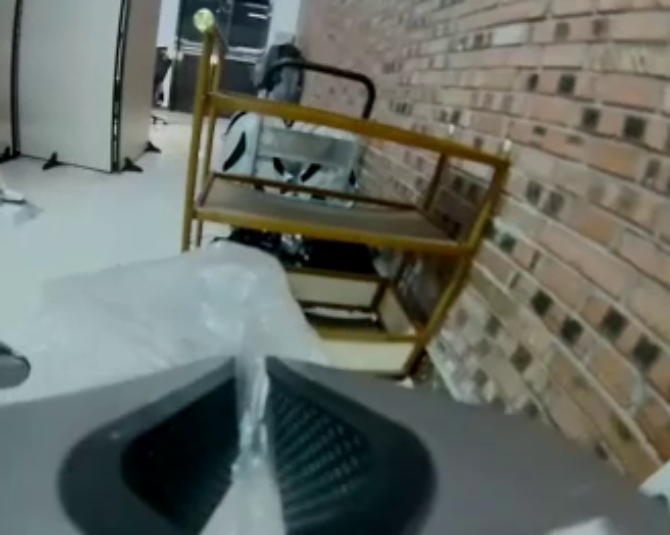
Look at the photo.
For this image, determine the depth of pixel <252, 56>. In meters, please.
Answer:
4.133
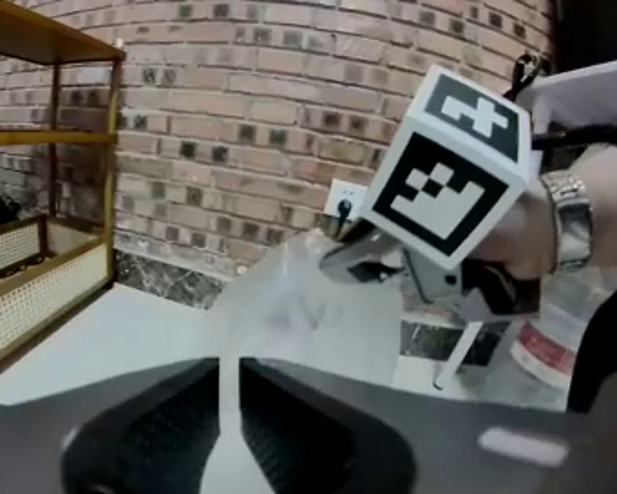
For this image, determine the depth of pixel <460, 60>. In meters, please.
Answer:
0.577
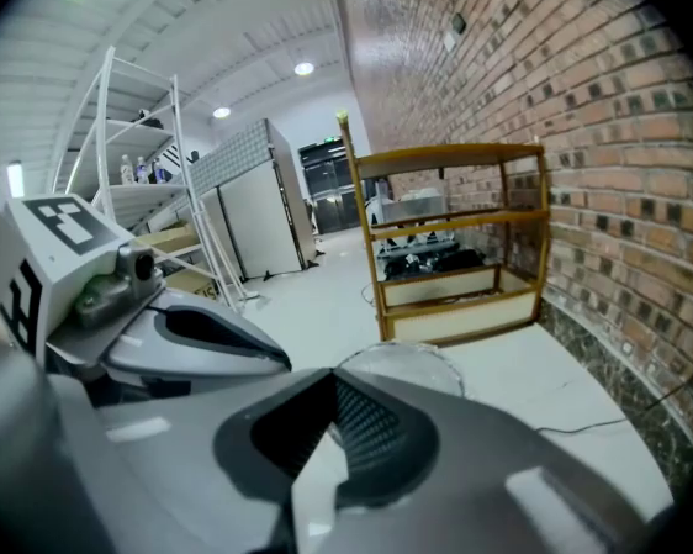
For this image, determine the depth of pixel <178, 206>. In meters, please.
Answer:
2.027
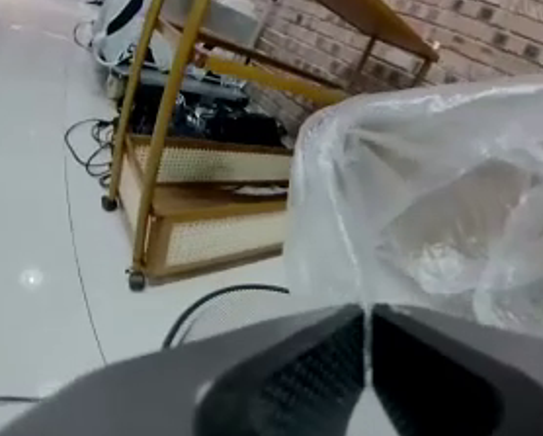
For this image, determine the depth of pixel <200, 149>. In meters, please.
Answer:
0.806
